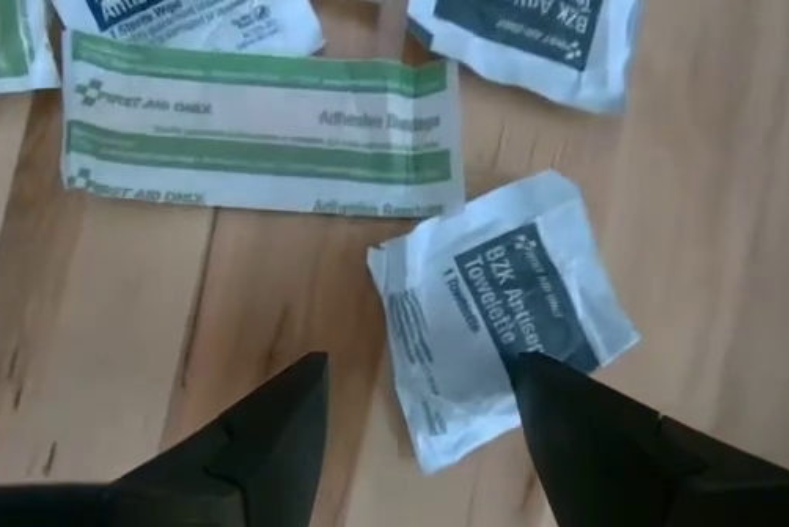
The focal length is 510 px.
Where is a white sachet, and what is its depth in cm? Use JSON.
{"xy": [492, 283], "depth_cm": 11.4}
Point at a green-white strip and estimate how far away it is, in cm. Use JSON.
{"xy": [143, 150], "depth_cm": 11.0}
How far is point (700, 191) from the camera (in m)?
0.120
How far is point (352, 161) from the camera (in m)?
0.114
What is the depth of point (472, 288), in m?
0.114
